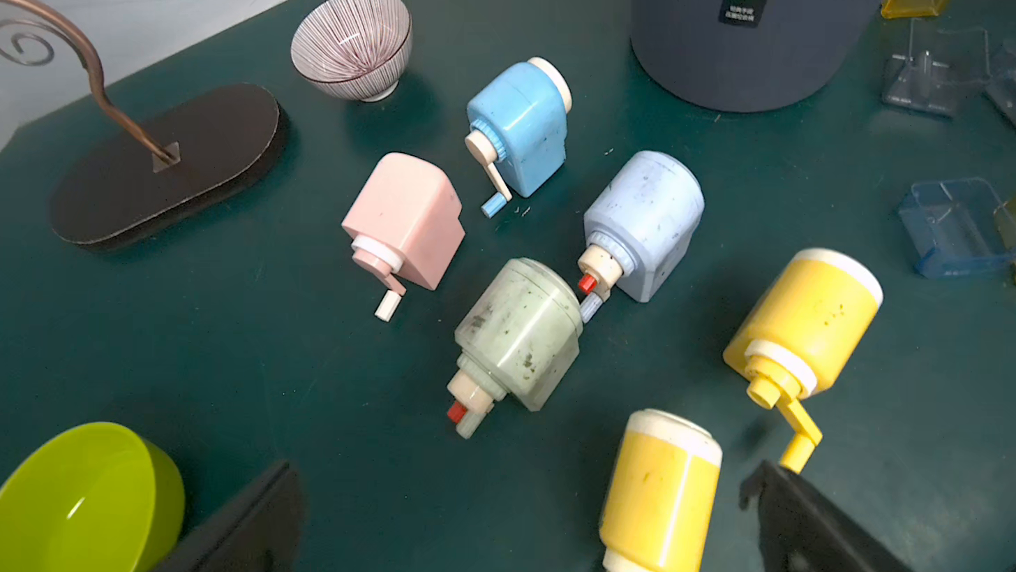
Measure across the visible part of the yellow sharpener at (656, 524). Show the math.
Physical size: about 4.6 cm
Opposite edges: (604, 513), (705, 535)
Apparent size = sqrt((705 - 604)^2 + (535 - 513)^2) = 103 px
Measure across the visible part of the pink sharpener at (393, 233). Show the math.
Physical size: about 8.0 cm
Opposite edges: (350, 208), (447, 266)
Apparent size = sqrt((447 - 350)^2 + (266 - 208)^2) = 113 px
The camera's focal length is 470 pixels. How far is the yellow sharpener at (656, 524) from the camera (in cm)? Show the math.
Depth = focal length * physical size / apparent size = 470 * 4.6 / 103 = 21.0 cm
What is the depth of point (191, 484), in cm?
32.1
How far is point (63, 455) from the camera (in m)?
0.299
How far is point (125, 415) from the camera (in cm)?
34.9
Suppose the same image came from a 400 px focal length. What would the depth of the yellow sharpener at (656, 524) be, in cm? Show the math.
Depth = focal length * physical size / apparent size = 400 * 4.6 / 103 = 17.9 cm
